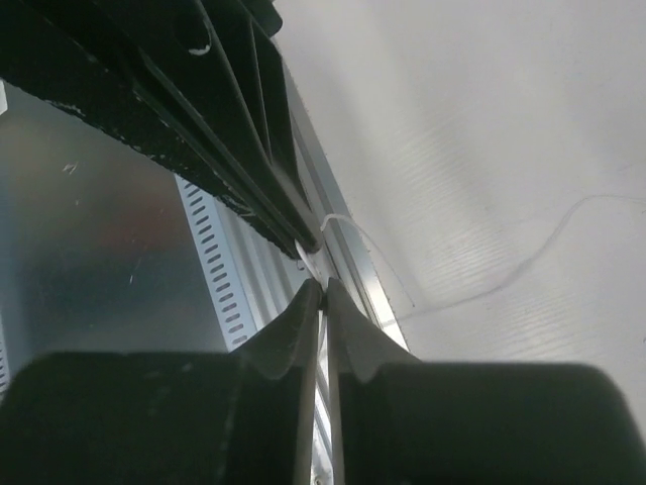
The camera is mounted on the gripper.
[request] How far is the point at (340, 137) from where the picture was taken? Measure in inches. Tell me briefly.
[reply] It's about 14.5 inches away.
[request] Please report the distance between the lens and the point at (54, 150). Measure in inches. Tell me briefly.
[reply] Maybe 20.6 inches.
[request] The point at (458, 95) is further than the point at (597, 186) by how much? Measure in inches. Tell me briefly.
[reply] The point at (458, 95) is 1.8 inches farther back.
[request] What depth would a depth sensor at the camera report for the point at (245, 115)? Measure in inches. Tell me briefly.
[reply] It's roughly 4.2 inches from the lens.
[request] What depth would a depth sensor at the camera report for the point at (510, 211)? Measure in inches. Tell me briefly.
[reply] The camera is 12.0 inches from the point at (510, 211).
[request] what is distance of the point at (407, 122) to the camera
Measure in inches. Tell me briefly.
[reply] Depth: 13.6 inches.
